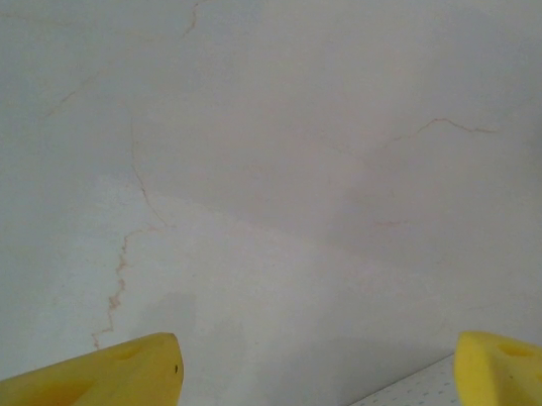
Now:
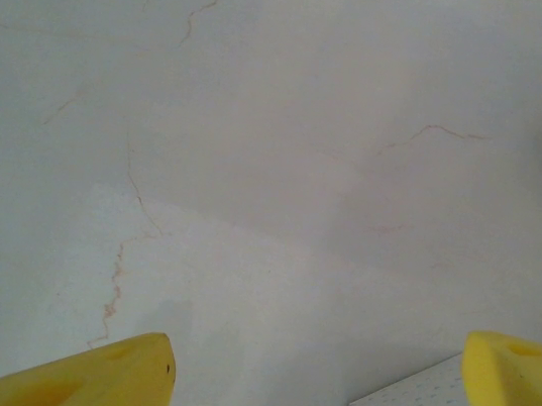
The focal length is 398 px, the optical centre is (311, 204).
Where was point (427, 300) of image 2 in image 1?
[432, 295]
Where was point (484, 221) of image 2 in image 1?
[491, 216]
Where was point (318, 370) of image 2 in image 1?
[322, 364]
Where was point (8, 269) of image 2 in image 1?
[13, 260]
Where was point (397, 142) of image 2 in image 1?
[403, 136]
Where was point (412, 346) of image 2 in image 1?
[416, 341]
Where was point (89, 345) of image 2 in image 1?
[93, 337]
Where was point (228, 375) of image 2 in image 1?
[232, 368]
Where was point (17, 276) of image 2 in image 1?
[22, 267]
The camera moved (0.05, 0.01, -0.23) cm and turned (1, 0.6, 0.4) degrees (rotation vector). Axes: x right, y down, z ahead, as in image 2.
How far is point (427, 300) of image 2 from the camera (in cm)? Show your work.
Same point in image 1: (432, 295)
Lens distortion: small
Corrected for the turn = (432, 295) rotated by (-1, -0.6, -0.4) degrees = (429, 301)
Parallax in x = 429 - 427 = 2 px, too small to triangulate
Estimated depth ~ 31.3 cm
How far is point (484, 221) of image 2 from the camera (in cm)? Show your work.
Same point in image 1: (491, 216)
Lens distortion: small
Corrected for the turn = (491, 216) rotated by (-1, -0.6, -0.4) degrees = (486, 222)
Parallax in x = 486 - 484 = 2 px, too small to triangulate
Estimated depth ~ 35.4 cm
